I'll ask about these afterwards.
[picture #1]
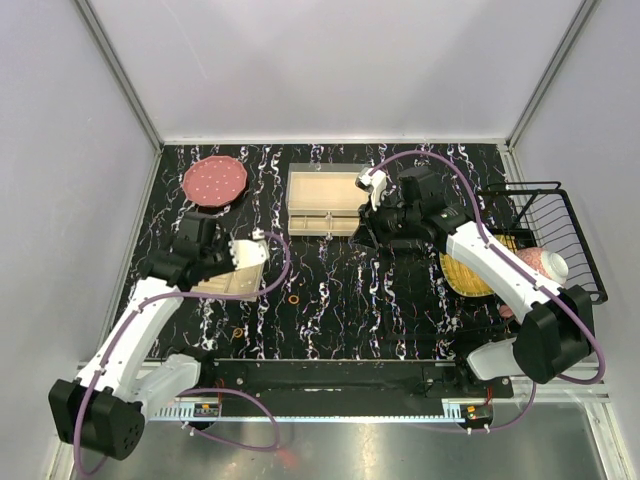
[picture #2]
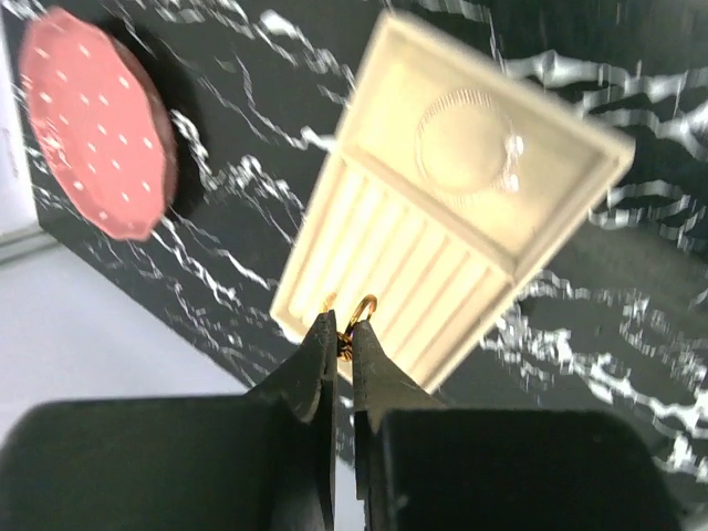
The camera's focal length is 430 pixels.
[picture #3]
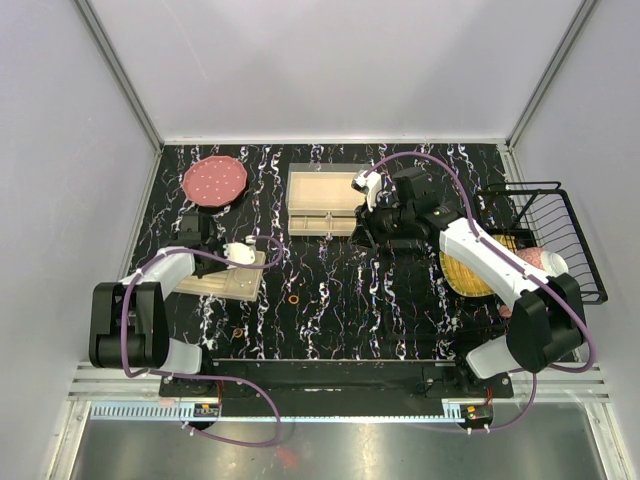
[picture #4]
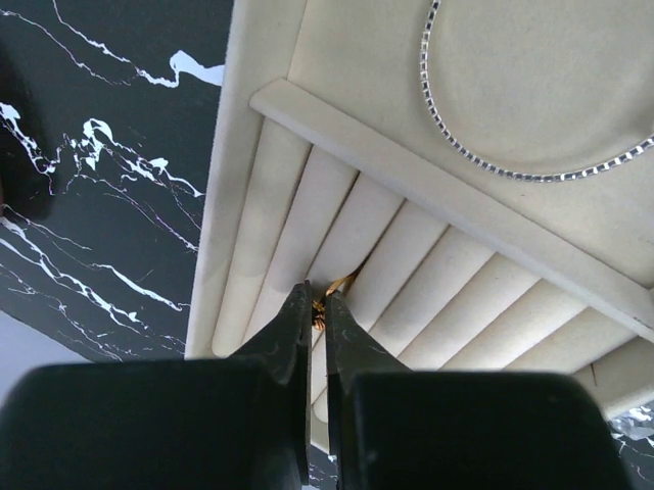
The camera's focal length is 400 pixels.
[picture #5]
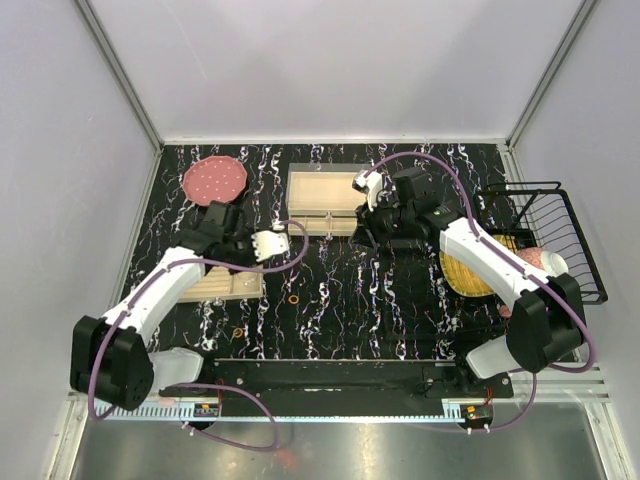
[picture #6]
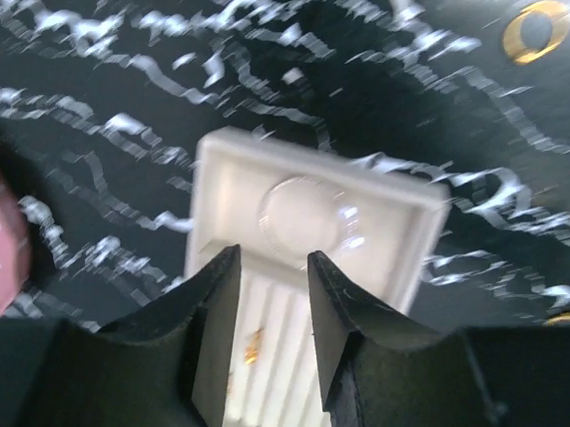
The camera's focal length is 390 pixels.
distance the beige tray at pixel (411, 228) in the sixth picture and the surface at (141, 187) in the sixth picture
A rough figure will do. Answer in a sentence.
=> I get 0.18 meters.
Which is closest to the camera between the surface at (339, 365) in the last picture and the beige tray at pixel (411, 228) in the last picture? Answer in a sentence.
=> Pretty sure it's the surface at (339, 365) in the last picture.
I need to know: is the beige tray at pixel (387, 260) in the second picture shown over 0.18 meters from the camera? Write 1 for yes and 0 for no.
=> 1
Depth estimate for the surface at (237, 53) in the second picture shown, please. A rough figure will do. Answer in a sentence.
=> I'd estimate 0.30 meters.
